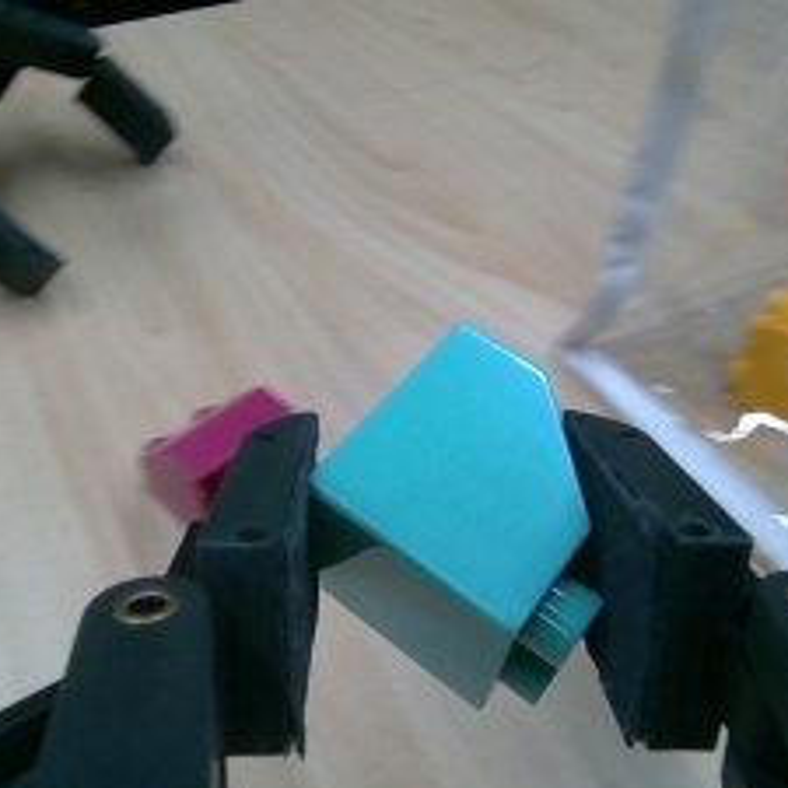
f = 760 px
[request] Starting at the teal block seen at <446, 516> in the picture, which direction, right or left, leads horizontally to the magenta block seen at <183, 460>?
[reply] left
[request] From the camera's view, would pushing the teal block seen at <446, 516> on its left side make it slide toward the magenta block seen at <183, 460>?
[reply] no
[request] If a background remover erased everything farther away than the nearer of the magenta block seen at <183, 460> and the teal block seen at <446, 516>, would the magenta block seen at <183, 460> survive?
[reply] no
